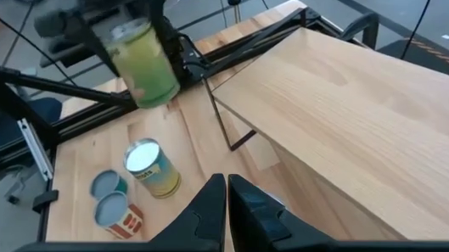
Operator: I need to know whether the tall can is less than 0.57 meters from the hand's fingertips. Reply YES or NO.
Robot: YES
